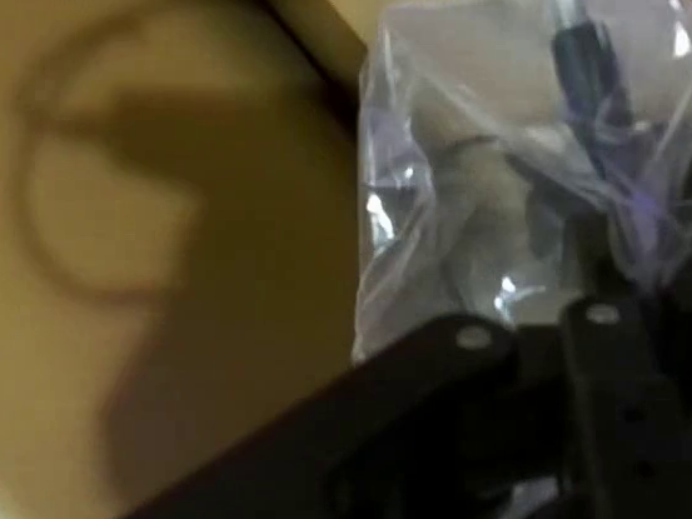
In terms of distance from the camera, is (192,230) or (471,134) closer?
(471,134)

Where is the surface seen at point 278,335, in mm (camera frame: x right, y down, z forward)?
(-43, 50, 624)

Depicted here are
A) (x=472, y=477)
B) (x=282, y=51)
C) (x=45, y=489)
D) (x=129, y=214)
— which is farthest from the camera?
(x=282, y=51)

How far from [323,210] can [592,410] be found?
0.636m

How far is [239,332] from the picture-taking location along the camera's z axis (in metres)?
0.602

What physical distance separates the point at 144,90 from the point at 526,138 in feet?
1.673

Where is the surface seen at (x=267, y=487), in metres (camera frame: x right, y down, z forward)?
(-0.008, 0.023, 0.097)

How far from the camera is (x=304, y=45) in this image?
0.848 metres

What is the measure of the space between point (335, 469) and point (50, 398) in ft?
1.393

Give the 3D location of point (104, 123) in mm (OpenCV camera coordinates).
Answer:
(-152, -88, 604)

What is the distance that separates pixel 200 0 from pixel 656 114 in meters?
0.638

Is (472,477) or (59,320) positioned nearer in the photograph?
(472,477)

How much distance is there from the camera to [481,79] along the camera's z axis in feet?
0.610

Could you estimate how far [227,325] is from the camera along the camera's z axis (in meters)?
0.598

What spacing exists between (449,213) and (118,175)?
44.5 centimetres

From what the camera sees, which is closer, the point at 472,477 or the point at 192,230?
the point at 472,477

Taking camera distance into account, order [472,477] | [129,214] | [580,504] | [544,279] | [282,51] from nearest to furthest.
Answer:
[580,504] → [472,477] → [544,279] → [129,214] → [282,51]

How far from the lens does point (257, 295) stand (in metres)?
0.630

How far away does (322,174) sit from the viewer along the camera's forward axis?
2.478 feet

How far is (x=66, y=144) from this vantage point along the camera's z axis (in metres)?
0.578

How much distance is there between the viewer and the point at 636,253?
0.515ft

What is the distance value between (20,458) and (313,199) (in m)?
0.319

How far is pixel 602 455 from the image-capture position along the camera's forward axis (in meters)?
0.091
